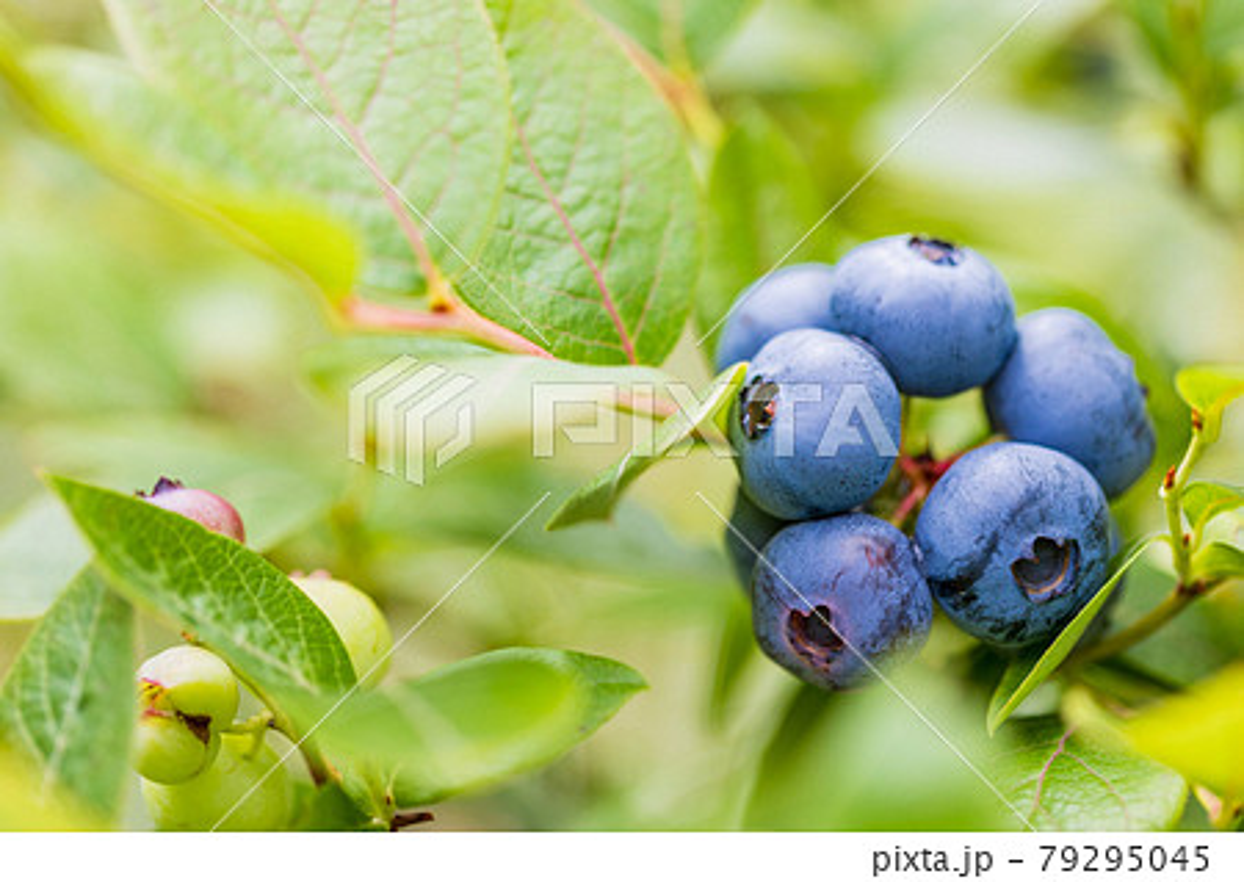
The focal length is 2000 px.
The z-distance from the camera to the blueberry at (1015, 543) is 0.15 m.
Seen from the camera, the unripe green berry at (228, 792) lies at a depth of 0.15 m.
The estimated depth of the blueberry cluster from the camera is 0.15 m.
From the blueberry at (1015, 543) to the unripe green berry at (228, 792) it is 0.06 m.
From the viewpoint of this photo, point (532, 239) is 0.16 m away.
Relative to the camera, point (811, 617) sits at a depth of 0.15 m.
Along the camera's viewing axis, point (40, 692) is 0.14 m out.
